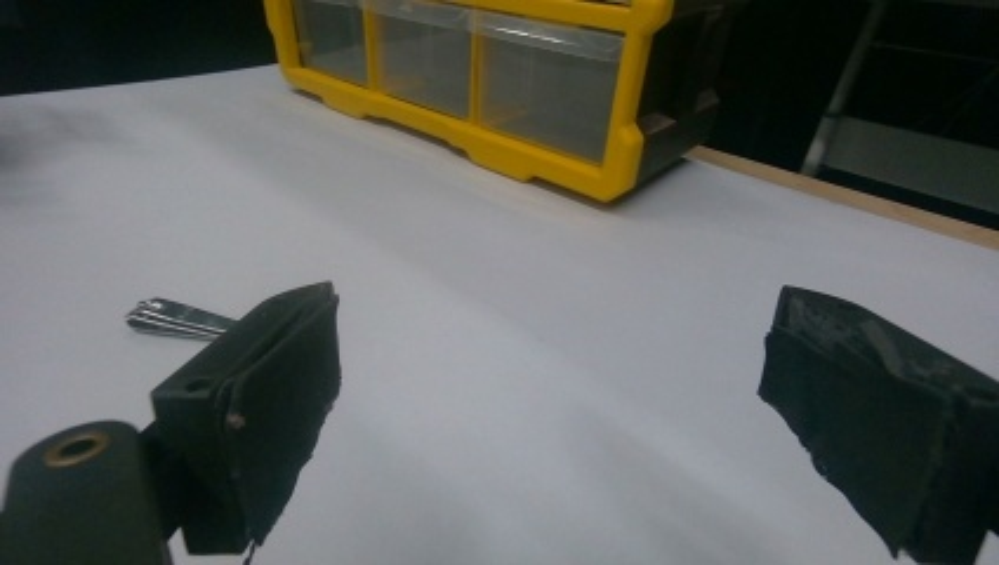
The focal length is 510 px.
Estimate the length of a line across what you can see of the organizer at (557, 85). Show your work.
True size ≈ 34.4 cm
Opposite edges: (323, 101), (715, 101)
Size in the image = 715 − 323 = 392 px
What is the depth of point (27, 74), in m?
0.481
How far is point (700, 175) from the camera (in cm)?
40.1
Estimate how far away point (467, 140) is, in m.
0.388
